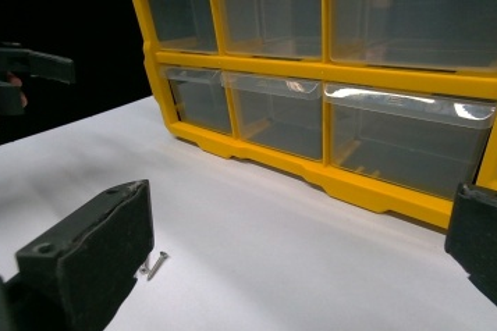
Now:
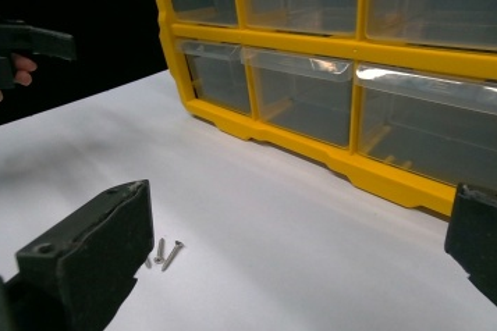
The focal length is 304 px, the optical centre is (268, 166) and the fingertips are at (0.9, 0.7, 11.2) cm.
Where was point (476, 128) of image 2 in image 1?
[430, 137]
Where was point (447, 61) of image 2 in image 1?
[400, 79]
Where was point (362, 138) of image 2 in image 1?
[334, 151]
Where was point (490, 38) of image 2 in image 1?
[433, 59]
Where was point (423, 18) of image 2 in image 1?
[382, 45]
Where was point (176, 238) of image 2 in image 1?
[160, 250]
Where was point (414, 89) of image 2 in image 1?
[374, 104]
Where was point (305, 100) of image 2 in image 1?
[282, 120]
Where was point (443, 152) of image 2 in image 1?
[405, 160]
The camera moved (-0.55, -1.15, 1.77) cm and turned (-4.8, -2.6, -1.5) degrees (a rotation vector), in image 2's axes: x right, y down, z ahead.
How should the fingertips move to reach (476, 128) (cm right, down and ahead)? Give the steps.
Match in image 1: (430, 137)
Lens distortion: small
With the camera's turn undone = (430, 137) rotated by (4.8, 2.6, 1.5) degrees = (451, 115)
Parallax in x = 451 - 476 = -25 px
Pixels from centre = 451 - 268 = 183 px
Depth = (focal length * move right - pixels from centre * move ahead) / parallax = (304 * (-0.55) - 183 * 1.77) / (-25) = (-167.2 - 323.91) / (-25) = -491.11 / (-25) = 19.6 cm
Right of the camera: about 13.6 cm
Down from the camera: about -2.5 cm
From the fingertips = (right, down, depth) - fingertips = (13.6, -2.5, 19.6) - (0.9, 0.7, 11.2) = (12.7, -3.2, 8.4) cm
Between the fingers? no
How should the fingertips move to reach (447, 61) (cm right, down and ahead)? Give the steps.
Match in image 1: (400, 79)
Lens distortion: small
With the camera's turn undone = (400, 79) rotated by (4.8, 2.6, 1.5) degrees = (423, 52)
Parallax in x = 423 - 447 = -24 px
Pixels from centre = 423 - 268 = 155 px
Depth = (focal length * move right - pixels from centre * move ahead) / parallax = (304 * (-0.55) - 155 * 1.77) / (-24) = (-167.2 - 274.35) / (-24) = -441.55 / (-24) = 18.4 cm
Right of the camera = (x - centre x) * depth / focal length = (447 - 268) * 18.4 / 304 = 10.8 cm
Down from the camera = (y - centre y) * depth / focal length = (61 - 166) * 18.4 / 304 = -6.4 cm
From the fingertips = (right, down, depth) - fingertips = (10.8, -6.4, 18.4) - (0.9, 0.7, 11.2) = (9.9, -7.1, 7.2) cm
Between the fingers? no
